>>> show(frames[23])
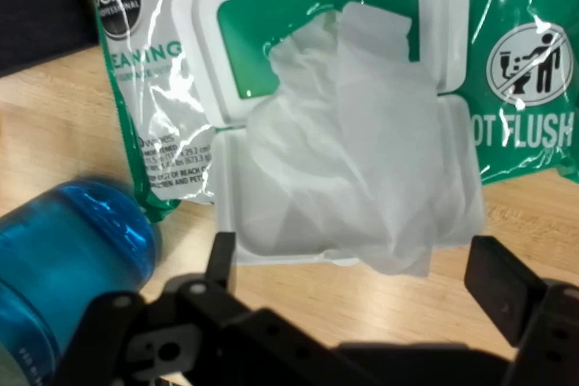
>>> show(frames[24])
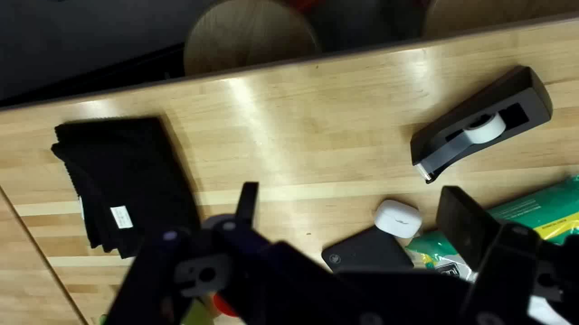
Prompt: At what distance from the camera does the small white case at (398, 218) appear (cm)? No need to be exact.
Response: 47 cm.

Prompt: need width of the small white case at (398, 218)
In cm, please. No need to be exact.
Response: 7 cm.

